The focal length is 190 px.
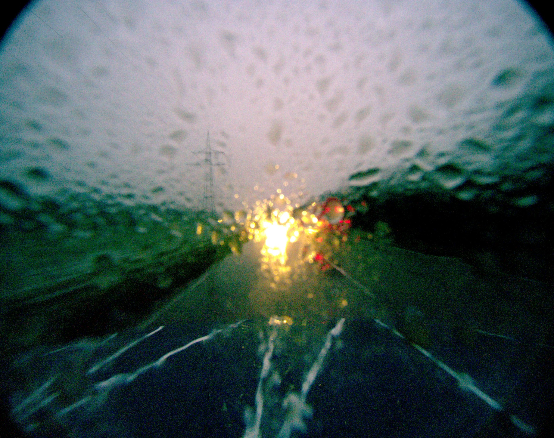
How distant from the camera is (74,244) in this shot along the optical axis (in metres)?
26.7

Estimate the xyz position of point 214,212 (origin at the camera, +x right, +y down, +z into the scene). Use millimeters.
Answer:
(-21121, -2820, 64070)

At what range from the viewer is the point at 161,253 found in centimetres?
1758

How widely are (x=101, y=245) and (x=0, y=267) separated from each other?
39.6 feet

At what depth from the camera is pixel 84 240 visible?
32.2m

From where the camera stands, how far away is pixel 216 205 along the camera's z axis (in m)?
67.4

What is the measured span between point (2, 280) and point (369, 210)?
2846cm

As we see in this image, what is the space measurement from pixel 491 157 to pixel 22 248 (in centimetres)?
4690

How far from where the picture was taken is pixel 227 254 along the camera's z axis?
9495 mm

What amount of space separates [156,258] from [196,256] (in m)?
9.44

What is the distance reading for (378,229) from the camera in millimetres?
19462

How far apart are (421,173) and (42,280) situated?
25.8 metres

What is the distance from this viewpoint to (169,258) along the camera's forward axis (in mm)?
15245

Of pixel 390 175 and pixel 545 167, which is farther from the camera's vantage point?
pixel 390 175

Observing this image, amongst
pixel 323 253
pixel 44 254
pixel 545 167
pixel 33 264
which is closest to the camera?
pixel 323 253

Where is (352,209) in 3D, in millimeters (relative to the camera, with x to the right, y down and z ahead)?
(4347, -672, 11281)

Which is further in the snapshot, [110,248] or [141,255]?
[110,248]

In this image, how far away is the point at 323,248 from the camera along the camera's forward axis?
10843mm

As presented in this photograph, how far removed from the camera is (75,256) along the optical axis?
58.6ft

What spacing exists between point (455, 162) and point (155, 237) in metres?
42.9

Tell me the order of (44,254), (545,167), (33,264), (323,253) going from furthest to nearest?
(44,254) > (33,264) > (545,167) > (323,253)

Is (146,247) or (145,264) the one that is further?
(146,247)

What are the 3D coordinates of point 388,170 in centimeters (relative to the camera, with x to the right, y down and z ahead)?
(1036, -469, 1820)
